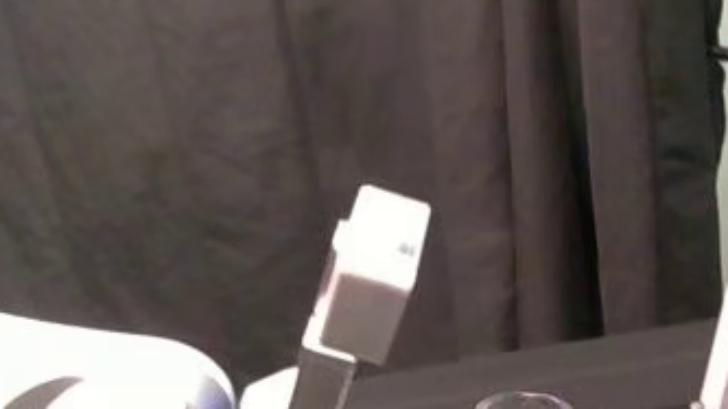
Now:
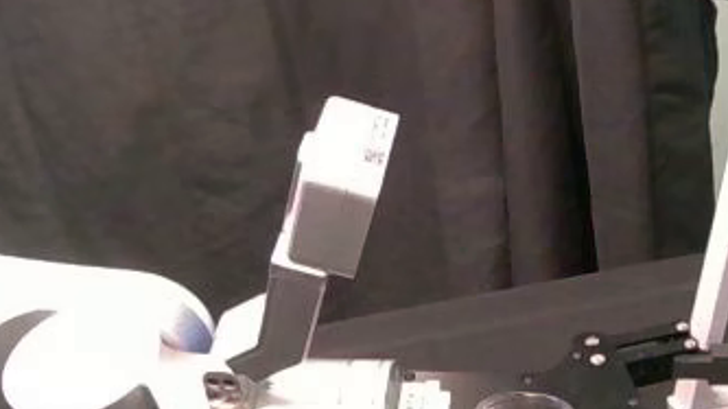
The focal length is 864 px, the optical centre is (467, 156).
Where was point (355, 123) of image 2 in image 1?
[390, 215]
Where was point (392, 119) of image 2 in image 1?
[424, 209]
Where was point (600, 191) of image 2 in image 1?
[609, 253]
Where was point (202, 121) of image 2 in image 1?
[215, 171]
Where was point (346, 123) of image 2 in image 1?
[381, 215]
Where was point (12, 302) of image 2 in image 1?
[36, 369]
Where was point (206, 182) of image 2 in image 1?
[217, 232]
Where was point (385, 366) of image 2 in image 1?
out of view
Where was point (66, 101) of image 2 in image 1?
[82, 148]
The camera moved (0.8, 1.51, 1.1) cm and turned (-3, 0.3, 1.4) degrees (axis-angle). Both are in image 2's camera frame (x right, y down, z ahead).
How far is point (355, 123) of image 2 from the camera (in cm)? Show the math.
Same point in image 1: (390, 215)
Lens distortion: small
With the camera's turn undone = (390, 215) rotated by (3, -0.3, -1.4) degrees = (387, 172)
Disparity in y = 172 - 123 = 49 px
Pixels from centre = 172 - 156 = 16 px
Depth = (focal length × move down - pixels from centre × move ahead) / disparity = (864 × 1.51 - 16 × 1.1) / 49 = (1304.64 - 17.6) / 49 = 1287.04 / 49 = 26.3 cm
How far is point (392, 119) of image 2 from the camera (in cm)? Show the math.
Same point in image 1: (424, 209)
Lens distortion: small
With the camera's turn undone = (424, 209) rotated by (3, -0.3, -1.4) degrees = (420, 165)
Disparity in y = 165 - 119 = 46 px
Pixels from centre = 165 - 156 = 9 px
Depth = (focal length × move down - pixels from centre × move ahead) / disparity = (864 × 1.51 - 9 × 1.1) / 46 = (1304.64 - 9.9) / 46 = 1294.74 / 46 = 28.1 cm
